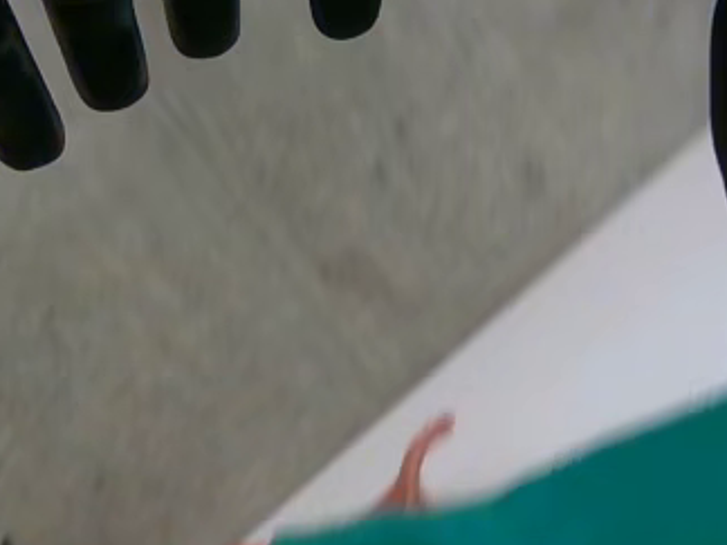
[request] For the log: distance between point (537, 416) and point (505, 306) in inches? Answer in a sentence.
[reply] My estimate is 9.2 in.
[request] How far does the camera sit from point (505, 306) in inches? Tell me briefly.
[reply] Looks like 28.7 in.
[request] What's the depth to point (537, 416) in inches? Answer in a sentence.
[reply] Point (537, 416) sits about 19.8 in away.
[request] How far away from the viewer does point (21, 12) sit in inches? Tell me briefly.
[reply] About 23.7 in from the camera.
